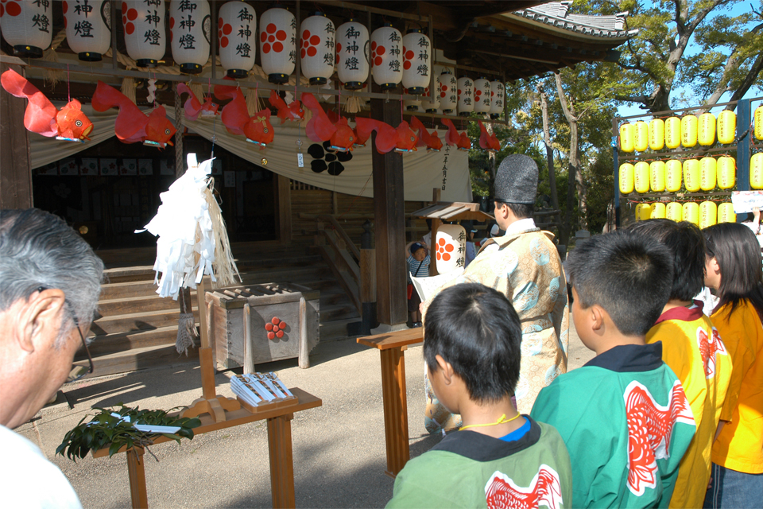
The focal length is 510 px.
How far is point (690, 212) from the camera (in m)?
7.926
